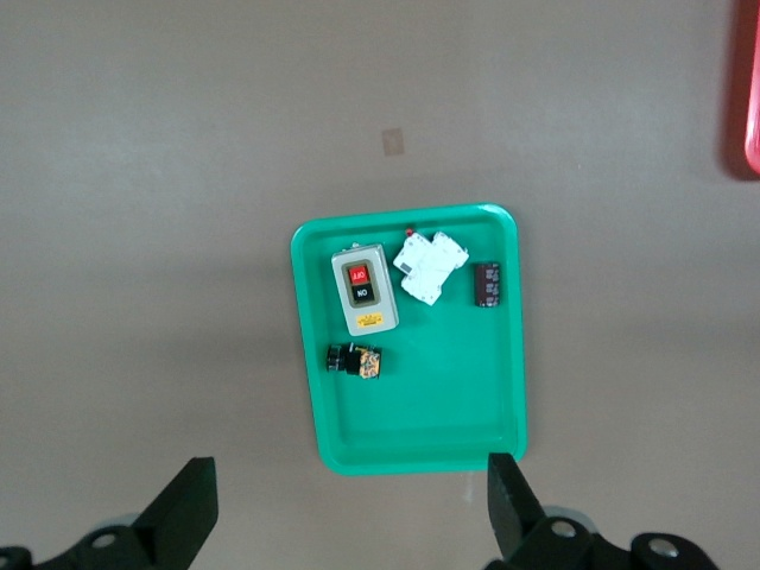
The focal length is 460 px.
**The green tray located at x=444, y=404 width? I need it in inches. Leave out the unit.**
10.3

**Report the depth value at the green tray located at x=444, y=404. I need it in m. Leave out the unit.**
0.594

